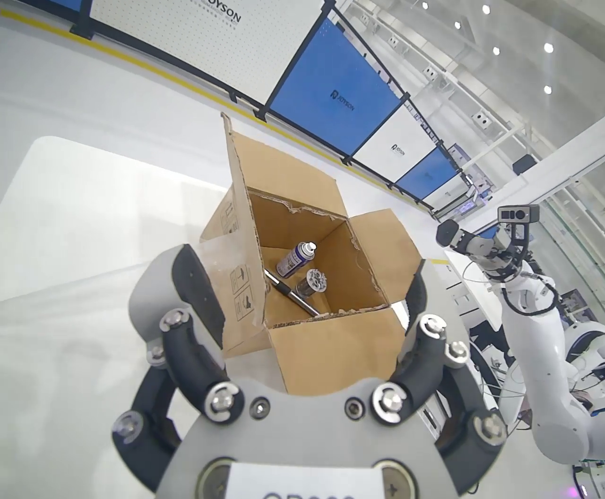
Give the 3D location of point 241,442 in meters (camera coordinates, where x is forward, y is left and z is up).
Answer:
(0.053, 0.016, -0.048)

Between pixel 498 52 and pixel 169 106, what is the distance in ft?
21.844

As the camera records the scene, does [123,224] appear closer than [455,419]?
No

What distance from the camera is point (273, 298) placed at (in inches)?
18.95

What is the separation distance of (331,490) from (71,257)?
428 mm

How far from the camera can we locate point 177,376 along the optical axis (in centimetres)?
6.6

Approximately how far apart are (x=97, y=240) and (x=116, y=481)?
12.36 inches

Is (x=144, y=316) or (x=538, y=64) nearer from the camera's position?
(x=144, y=316)

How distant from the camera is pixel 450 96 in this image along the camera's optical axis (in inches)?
204.55

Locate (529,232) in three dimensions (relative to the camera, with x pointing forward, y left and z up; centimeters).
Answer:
(41.9, -43.4, 3.3)

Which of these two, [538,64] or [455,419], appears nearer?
[455,419]

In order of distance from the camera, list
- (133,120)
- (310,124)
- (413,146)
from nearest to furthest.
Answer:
(133,120) → (310,124) → (413,146)

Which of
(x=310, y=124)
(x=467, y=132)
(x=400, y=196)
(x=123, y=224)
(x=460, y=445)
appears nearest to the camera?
(x=460, y=445)

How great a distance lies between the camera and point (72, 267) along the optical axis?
0.295 meters

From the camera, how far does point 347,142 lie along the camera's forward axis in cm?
303.2

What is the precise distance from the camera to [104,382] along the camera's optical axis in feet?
0.848

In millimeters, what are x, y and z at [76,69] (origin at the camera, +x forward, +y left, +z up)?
(1181, 1368, 1062)

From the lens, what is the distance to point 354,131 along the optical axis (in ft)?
9.538

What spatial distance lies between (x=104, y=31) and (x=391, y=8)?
598.6 cm

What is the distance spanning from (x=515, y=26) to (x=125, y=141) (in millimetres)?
6528

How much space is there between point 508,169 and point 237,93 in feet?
19.906

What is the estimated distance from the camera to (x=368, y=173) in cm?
369.9

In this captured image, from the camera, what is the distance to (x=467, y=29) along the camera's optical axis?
4527 millimetres
